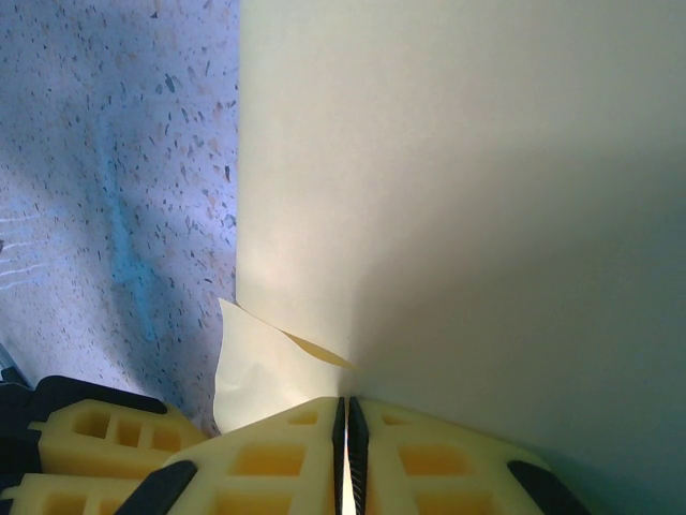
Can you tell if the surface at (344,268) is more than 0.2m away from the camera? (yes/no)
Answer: No.
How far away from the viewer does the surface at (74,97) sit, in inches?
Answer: It's about 5.8in away.
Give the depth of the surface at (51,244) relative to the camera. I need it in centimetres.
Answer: That's 21.2cm.
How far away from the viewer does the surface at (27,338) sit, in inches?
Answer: Roughly 13.0in from the viewpoint.
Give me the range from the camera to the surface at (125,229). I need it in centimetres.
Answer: About 14.7cm.
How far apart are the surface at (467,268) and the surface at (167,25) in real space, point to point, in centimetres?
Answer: ~9.2cm
